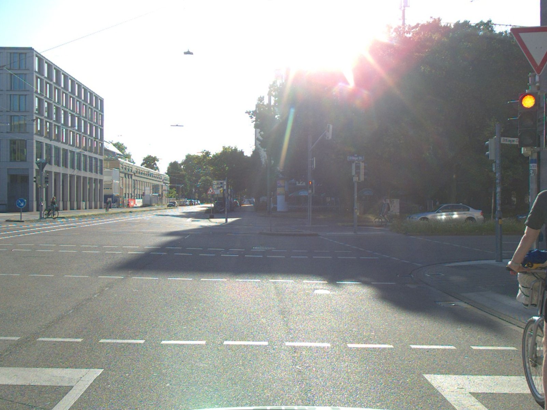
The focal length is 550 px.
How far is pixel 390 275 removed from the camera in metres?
12.5

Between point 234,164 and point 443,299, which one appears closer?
point 443,299

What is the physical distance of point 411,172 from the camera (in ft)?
143

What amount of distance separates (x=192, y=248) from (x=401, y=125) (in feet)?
90.2

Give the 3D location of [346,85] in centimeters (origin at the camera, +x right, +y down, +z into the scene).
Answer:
(613, -951, 4611)

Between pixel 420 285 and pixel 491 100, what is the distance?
42.8 metres

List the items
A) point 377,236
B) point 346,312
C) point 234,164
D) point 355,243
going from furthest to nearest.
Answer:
point 234,164, point 377,236, point 355,243, point 346,312

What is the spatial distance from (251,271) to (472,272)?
502 centimetres

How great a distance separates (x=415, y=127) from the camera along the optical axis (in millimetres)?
45248

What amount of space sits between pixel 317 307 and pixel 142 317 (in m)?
2.68

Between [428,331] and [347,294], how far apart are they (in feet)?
9.83

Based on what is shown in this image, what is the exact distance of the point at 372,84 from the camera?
42.9 m

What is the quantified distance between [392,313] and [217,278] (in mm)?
4407

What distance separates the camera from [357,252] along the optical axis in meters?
17.8

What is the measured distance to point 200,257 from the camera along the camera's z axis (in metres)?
15.6

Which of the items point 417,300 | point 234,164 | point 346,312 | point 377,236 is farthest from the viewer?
point 234,164

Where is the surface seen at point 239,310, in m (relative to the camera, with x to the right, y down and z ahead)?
(-0.51, 1.48, 8.13)

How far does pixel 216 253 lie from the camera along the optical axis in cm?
1661

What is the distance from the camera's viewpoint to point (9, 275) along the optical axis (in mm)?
11010

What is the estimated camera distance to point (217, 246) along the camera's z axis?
1900 centimetres

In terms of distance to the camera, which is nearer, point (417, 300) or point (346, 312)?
point (346, 312)

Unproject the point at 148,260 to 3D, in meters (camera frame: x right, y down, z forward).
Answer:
(-3.27, 1.39, 14.43)

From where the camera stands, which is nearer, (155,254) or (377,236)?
(155,254)
